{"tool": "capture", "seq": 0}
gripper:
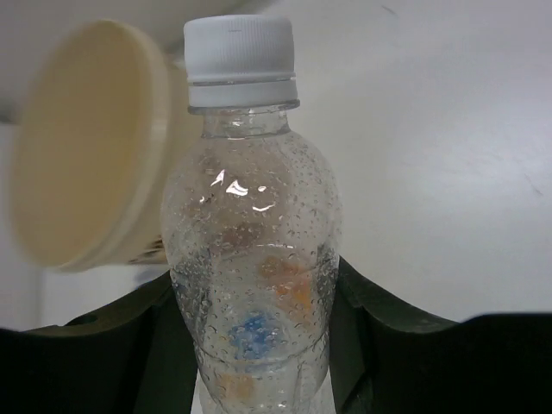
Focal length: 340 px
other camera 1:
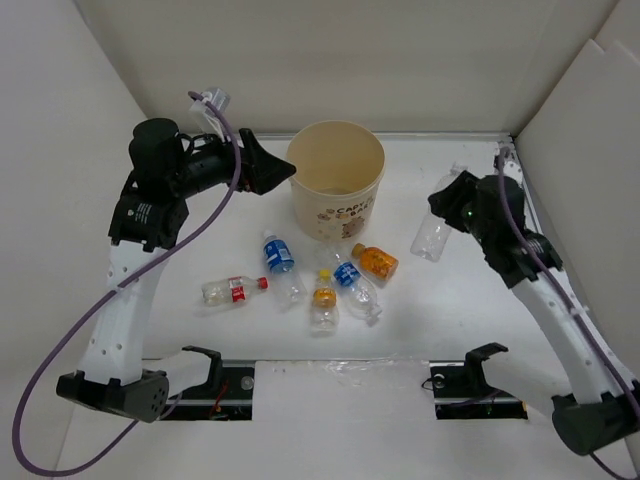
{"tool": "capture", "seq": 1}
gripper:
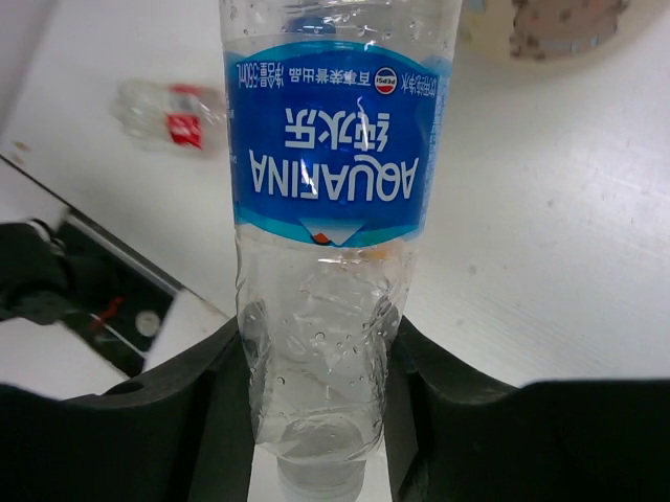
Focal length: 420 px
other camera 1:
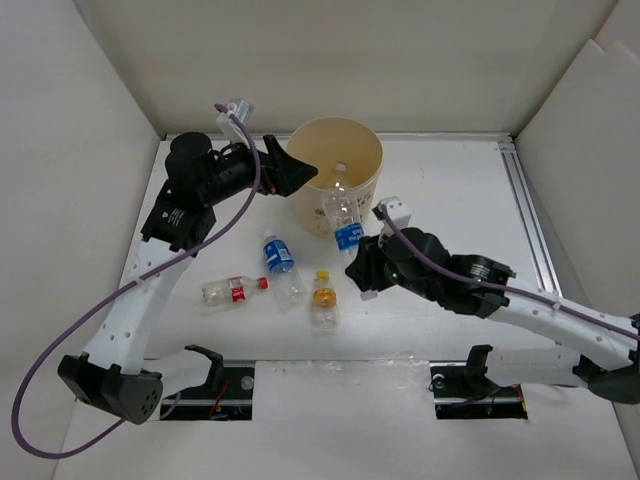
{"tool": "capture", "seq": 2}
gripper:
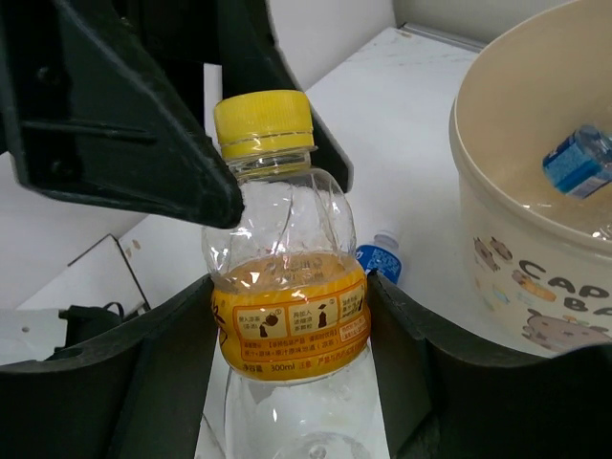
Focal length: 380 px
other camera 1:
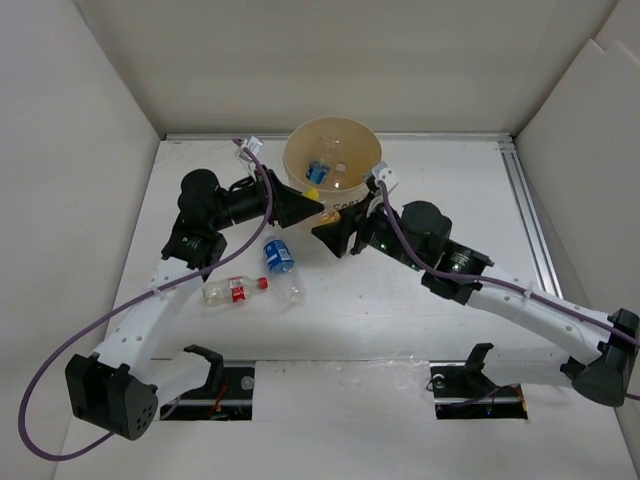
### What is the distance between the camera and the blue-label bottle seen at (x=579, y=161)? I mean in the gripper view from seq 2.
Roughly 0.334 meters

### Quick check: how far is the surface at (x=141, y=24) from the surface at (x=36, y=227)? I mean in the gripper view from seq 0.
Roughly 0.447 meters

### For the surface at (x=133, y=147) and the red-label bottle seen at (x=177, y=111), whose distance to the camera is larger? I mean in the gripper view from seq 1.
The surface at (x=133, y=147)

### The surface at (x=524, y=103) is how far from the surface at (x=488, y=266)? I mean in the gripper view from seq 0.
Roughly 0.168 meters

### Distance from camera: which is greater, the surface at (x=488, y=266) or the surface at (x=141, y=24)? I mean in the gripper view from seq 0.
The surface at (x=141, y=24)

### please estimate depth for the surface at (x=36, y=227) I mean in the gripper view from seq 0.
Roughly 0.339 meters

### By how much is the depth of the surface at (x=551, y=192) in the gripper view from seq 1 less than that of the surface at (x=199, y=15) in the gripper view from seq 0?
0.273 meters

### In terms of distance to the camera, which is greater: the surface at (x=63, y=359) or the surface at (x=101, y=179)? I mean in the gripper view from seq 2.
The surface at (x=101, y=179)

